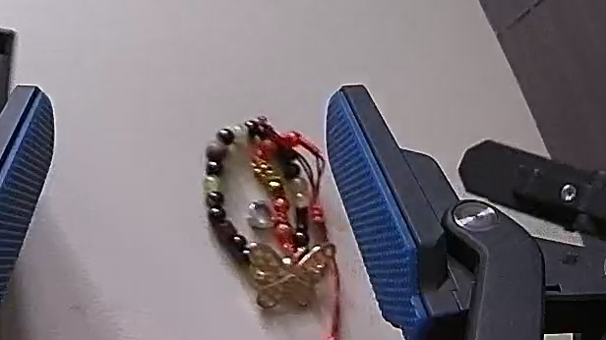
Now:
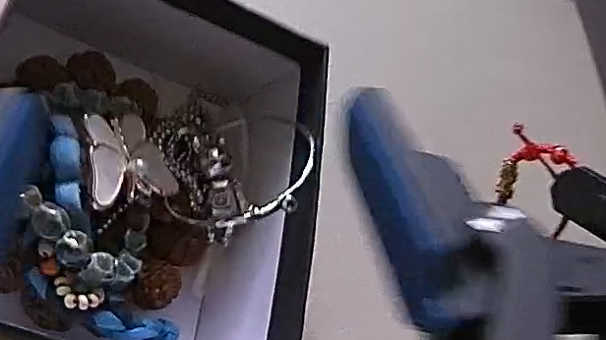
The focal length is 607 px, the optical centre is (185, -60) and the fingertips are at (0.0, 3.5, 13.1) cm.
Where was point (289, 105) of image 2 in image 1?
[2, 93]
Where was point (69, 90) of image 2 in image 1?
out of view
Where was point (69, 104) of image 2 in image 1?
out of view
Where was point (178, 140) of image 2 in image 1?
out of view
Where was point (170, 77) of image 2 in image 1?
out of view
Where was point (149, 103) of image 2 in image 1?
out of view
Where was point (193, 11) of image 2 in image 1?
out of view
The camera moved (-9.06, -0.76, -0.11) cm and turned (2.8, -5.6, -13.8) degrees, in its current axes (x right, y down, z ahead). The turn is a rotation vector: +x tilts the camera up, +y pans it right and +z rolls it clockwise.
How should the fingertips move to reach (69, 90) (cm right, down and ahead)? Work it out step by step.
In image 1: out of view, so can't triangulate
Depth ≈ 18.0 cm
Right of the camera ≈ -3.6 cm
Down from the camera ≈ 4.6 cm
From the fingertips = (right, down, depth) - fingertips = (-3.6, 4.6, 18.0) - (0.0, 3.5, 13.1) = (-3.6, 1.1, 4.9) cm
Is that point where the fingertips would close? no
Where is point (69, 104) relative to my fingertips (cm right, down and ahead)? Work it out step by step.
In image 1: out of view, so can't triangulate
Depth ≈ 17.8 cm
Right of the camera ≈ -3.5 cm
Down from the camera ≈ 5.0 cm
From the fingertips = (right, down, depth) - fingertips = (-3.5, 5.0, 17.8) - (0.0, 3.5, 13.1) = (-3.5, 1.5, 4.7) cm
Is that point where the fingertips would close? no
